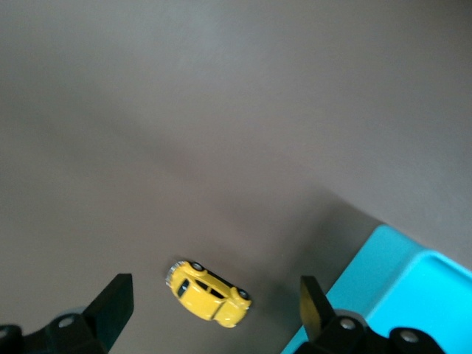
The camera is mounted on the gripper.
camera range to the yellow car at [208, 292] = 33.9 cm
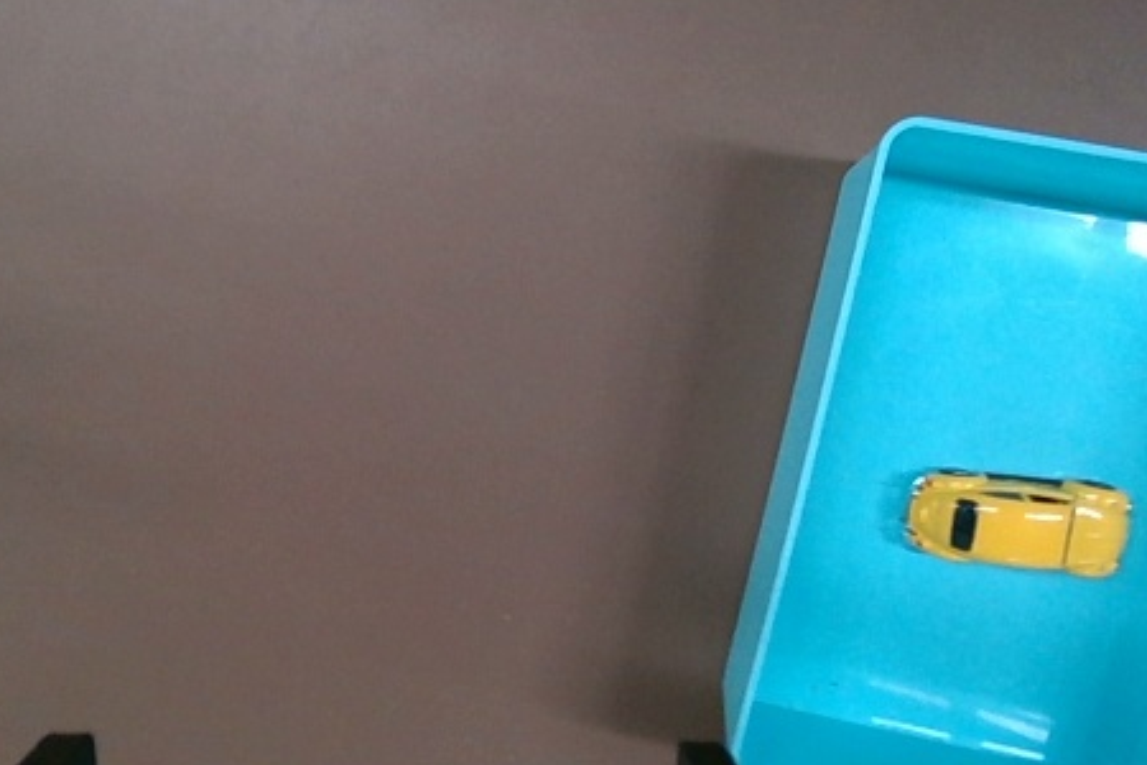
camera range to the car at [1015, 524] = 49.5 cm
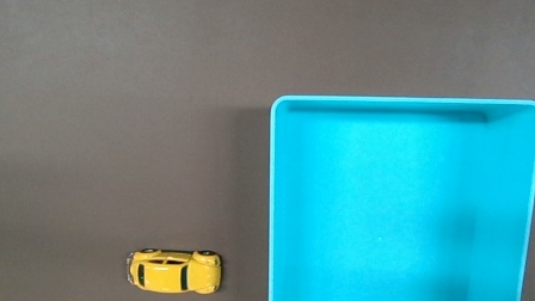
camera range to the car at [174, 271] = 52.0 cm
